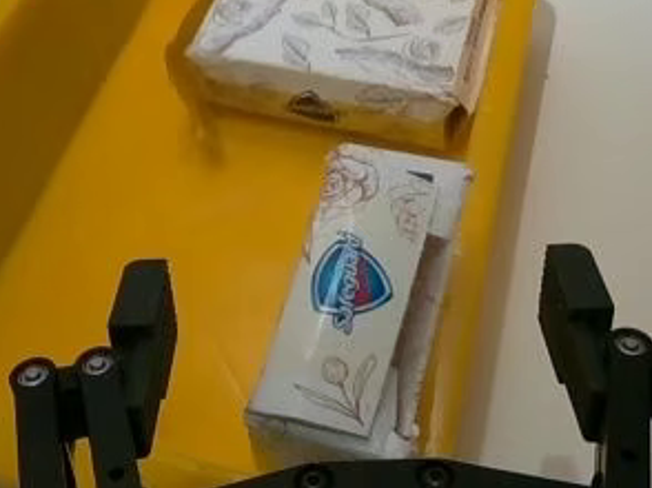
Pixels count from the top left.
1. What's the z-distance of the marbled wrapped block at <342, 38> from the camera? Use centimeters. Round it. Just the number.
30
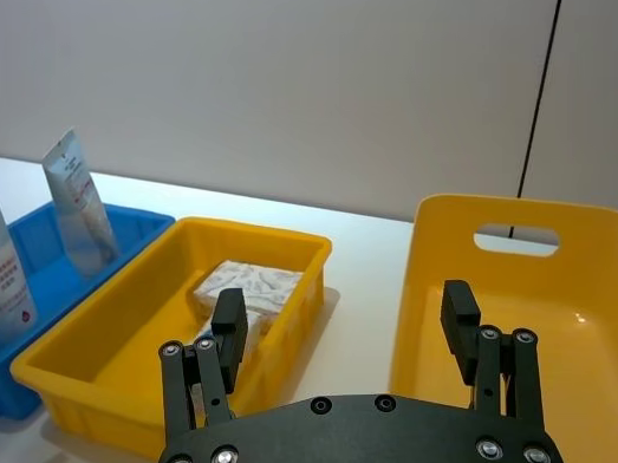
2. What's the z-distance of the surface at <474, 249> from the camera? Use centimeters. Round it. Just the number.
47
